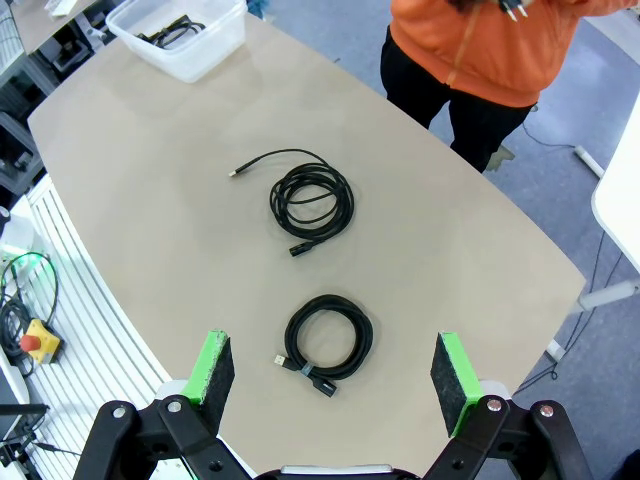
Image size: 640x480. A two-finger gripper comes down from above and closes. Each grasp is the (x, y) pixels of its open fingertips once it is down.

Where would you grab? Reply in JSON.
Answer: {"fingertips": [[341, 347], [372, 365]]}

